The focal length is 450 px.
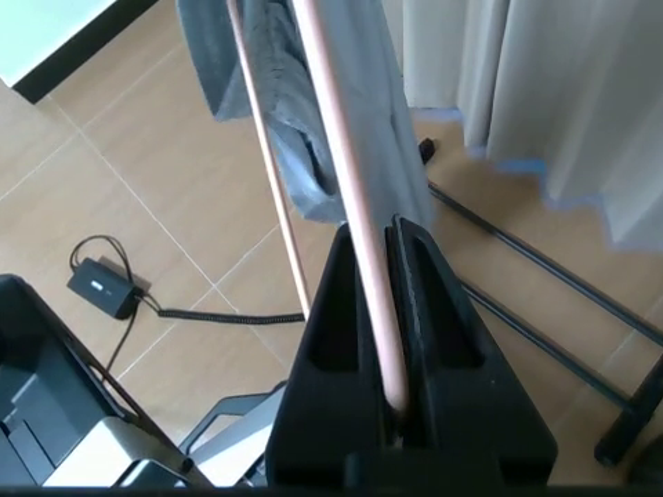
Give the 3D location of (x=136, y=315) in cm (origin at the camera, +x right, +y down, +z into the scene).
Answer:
(-52.9, 18.2, 123.2)

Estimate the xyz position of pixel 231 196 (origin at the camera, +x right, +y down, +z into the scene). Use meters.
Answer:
(-0.280, -0.145, 1.273)

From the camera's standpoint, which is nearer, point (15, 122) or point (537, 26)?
point (537, 26)

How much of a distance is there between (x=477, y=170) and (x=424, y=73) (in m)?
0.269

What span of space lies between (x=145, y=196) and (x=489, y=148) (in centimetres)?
97.5

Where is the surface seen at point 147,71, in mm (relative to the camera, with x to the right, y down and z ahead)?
(-610, -589, 1506)

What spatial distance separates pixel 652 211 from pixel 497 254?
0.320m

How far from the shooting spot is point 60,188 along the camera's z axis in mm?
1435

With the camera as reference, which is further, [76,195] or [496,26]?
[76,195]

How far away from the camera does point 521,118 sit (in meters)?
0.919

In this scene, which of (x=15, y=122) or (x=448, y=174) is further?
(x=15, y=122)

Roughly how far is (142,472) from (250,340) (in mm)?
766

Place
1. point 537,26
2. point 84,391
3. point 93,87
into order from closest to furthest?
point 84,391 < point 537,26 < point 93,87

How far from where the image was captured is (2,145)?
155.5 cm

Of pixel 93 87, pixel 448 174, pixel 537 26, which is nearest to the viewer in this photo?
pixel 537 26

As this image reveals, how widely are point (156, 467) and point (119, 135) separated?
130.9cm

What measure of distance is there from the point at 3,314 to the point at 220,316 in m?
0.745

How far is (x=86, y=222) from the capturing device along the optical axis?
136.7 cm

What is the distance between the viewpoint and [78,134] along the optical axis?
1.487 m

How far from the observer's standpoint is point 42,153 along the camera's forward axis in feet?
4.918

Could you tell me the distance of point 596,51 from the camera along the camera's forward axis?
71.0 centimetres

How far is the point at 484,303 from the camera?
1.011 metres

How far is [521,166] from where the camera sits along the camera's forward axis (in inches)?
42.20
